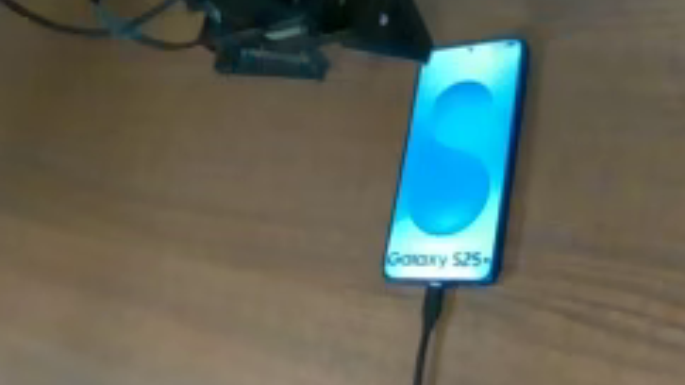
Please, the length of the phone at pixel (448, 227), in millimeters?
Around 155 millimeters
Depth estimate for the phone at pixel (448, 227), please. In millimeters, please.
Around 542 millimeters
